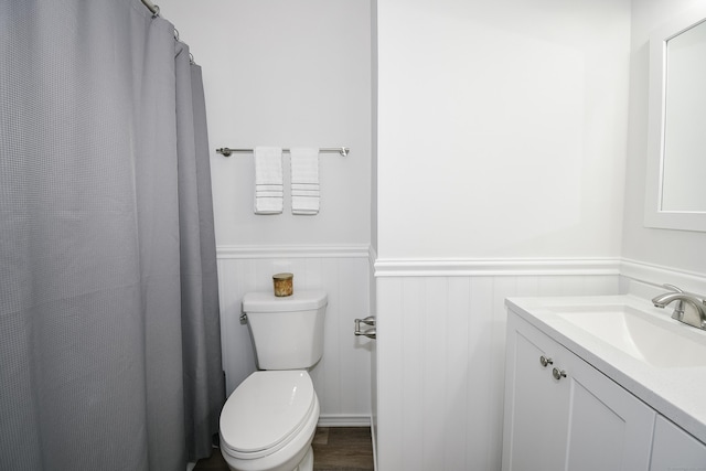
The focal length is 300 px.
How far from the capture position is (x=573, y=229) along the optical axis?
1.18m

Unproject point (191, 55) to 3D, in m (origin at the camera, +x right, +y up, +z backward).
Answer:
(-0.81, 0.90, -1.48)

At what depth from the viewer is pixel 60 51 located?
766mm

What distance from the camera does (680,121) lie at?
0.95 metres

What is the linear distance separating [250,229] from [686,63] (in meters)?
1.83

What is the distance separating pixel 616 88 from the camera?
44.9 inches

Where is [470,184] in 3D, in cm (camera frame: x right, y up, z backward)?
(46, 20, -116)

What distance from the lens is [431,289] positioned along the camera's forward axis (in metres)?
1.18

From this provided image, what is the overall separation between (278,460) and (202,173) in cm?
127

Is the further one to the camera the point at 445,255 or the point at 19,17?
the point at 445,255

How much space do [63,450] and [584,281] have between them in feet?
5.81

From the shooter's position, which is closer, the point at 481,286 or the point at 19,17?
the point at 19,17

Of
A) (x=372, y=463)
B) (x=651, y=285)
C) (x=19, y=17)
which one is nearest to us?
(x=19, y=17)

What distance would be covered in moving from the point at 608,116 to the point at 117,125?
1.75 metres

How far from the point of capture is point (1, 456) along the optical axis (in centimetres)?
63

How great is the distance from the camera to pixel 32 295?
714mm

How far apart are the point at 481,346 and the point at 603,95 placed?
1.09 meters

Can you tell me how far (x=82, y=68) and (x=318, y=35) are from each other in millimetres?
1101

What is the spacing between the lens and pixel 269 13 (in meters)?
1.55

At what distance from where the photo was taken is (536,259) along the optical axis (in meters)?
1.18

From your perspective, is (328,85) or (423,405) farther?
(328,85)

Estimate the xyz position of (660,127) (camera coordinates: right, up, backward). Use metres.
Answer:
(1.04, 0.37, -1.01)

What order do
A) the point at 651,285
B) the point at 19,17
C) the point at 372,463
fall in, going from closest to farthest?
the point at 19,17 → the point at 651,285 → the point at 372,463
